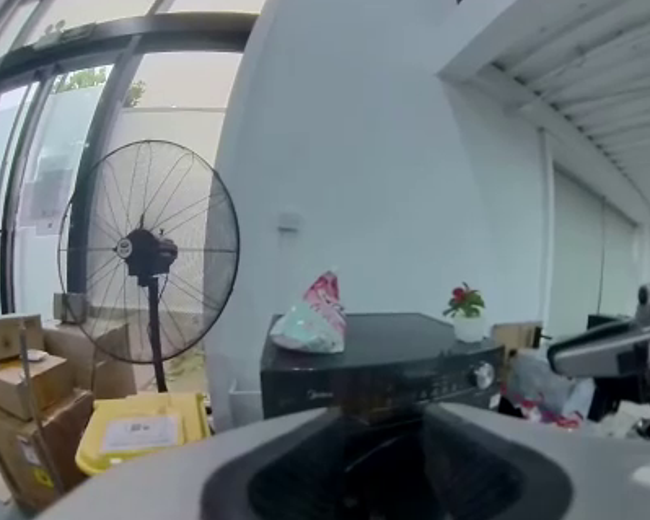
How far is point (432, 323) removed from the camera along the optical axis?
754 millimetres

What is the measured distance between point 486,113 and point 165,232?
6.500 ft

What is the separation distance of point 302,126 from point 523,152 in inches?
64.33

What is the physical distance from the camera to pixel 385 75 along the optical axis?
48.19 inches

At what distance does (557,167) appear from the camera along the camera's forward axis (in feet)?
5.72

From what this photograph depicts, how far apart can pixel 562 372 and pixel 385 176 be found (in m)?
1.20

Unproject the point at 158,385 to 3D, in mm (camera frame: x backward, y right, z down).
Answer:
(-830, -672, 464)

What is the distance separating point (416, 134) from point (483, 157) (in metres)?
0.52

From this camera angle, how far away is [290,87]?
114.2cm

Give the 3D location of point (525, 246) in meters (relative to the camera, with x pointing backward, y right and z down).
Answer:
(-1.413, 1.429, -0.132)

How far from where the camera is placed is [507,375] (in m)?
1.33

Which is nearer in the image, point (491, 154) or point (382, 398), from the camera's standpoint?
point (382, 398)

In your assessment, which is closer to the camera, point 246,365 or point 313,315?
point 313,315

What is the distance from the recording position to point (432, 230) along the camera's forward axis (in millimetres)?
1258

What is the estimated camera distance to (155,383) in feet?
2.93

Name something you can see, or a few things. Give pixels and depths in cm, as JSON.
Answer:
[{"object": "machine", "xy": [383, 359], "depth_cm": 44.8}]

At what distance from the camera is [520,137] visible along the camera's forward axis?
1.44 metres
